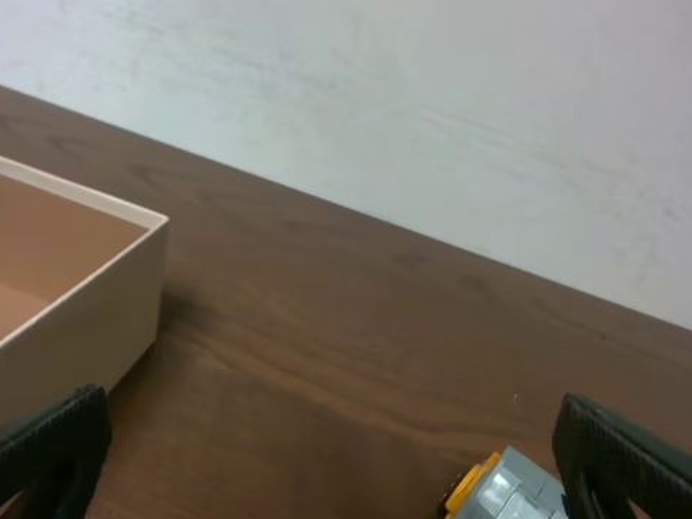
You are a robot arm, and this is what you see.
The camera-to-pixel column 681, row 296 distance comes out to 599 mm.
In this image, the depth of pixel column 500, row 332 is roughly 478 mm.
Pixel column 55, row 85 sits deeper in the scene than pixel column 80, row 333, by 399 mm.
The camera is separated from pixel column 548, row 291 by 589 mm.
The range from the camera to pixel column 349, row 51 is 536 mm.
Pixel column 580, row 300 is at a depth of 595 mm.
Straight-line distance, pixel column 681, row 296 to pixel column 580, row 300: 127 mm.
